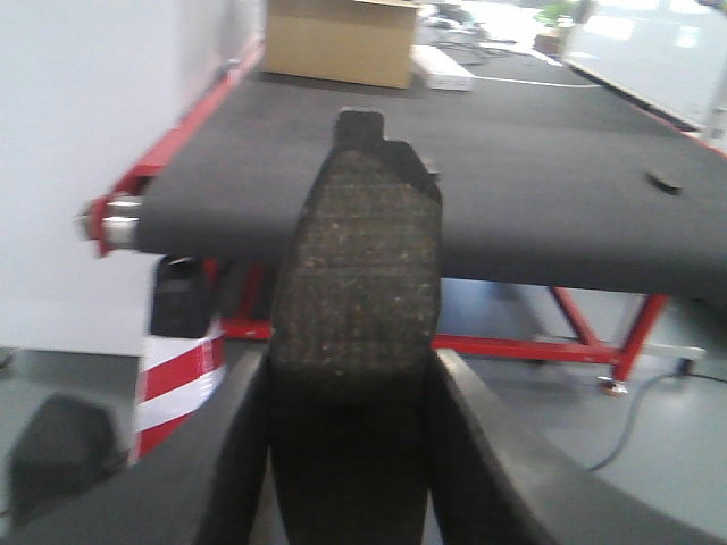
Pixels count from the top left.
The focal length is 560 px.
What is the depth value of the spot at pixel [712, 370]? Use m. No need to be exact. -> 1.9 meters
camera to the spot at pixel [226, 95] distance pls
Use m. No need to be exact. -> 1.4 meters
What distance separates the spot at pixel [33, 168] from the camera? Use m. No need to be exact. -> 1.3 meters
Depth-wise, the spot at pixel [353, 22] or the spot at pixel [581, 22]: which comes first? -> the spot at pixel [353, 22]
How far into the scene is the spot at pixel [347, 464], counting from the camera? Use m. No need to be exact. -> 0.1 meters
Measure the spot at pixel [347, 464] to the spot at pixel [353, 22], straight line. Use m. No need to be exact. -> 1.7 meters
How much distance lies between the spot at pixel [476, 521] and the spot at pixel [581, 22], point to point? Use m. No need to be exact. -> 2.7 meters
